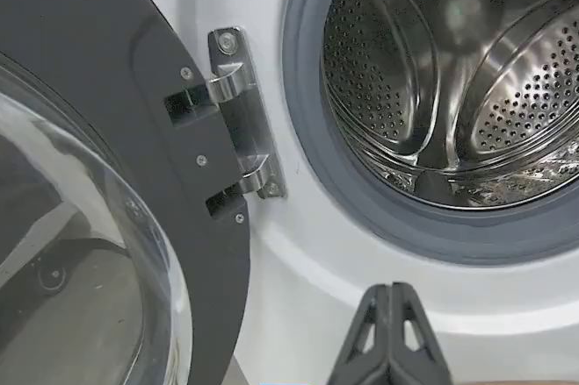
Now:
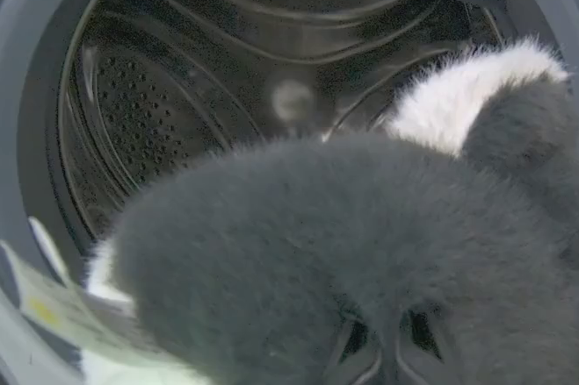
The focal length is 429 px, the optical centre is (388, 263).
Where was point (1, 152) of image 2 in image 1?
[314, 31]
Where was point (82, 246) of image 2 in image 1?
[328, 104]
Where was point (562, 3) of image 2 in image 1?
out of view
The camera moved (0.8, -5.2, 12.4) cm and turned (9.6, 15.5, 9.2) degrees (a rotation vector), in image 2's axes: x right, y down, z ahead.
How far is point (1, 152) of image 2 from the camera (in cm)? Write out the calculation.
Match in image 1: (314, 31)
Lens distortion: too large to triangulate
Estimated depth ≈ 17.9 cm
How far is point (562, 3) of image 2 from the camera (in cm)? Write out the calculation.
Match in image 1: out of view, so can't triangulate
Estimated depth ≈ 20.1 cm
